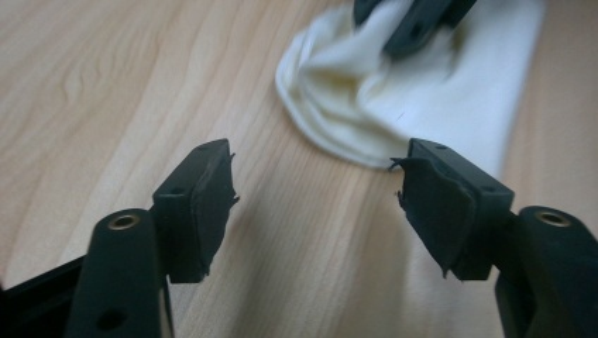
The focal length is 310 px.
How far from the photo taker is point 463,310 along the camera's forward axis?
0.097 m

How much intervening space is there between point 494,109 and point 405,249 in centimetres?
5.8

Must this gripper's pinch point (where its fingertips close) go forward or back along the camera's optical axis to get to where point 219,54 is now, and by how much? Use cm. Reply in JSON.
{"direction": "forward", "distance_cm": 3.6}

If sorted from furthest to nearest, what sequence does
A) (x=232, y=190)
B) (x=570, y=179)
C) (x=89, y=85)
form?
(x=89, y=85)
(x=570, y=179)
(x=232, y=190)

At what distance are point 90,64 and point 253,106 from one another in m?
0.083

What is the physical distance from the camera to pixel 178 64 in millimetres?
145

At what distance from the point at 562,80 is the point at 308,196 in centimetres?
13.3

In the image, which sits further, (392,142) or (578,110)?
(578,110)

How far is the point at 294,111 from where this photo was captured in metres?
0.129

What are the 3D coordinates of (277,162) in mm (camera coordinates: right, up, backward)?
(-9, 3, -121)

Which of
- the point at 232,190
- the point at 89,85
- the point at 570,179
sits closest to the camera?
the point at 232,190

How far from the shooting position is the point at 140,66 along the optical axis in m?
0.144

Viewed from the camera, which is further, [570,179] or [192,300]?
[570,179]

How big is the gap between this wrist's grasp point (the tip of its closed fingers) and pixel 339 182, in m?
0.008

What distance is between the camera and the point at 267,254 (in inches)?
4.11

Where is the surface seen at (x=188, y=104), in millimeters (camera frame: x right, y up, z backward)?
(-49, 28, -134)

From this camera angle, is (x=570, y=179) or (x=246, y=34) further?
(x=246, y=34)

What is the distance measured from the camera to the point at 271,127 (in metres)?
0.128

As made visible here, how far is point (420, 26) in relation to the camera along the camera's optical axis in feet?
0.332

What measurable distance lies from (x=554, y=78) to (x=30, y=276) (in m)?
0.227

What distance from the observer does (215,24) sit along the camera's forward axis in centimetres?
15.8

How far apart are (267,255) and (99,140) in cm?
8.5

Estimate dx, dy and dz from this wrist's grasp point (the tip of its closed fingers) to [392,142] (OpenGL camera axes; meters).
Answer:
(0.021, 0.011, 0.009)

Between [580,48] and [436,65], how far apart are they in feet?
0.330

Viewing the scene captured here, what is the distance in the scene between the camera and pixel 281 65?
14.3cm

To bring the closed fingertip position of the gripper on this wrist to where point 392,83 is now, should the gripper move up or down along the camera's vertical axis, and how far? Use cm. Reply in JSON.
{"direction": "up", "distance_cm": 3.2}

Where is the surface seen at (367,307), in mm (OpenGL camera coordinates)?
(22, -44, -97)
